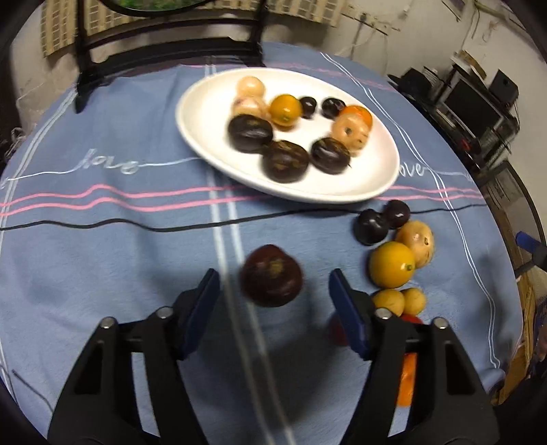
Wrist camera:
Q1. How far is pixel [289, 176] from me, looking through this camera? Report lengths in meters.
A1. 0.172 m

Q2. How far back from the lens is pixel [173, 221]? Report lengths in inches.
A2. 5.9 in

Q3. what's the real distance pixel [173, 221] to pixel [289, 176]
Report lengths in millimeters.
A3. 101 mm

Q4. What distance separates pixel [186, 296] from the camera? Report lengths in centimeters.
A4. 8.4 cm

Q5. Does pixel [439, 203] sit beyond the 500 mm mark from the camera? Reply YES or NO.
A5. NO

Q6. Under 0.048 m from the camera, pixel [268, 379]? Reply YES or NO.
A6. NO

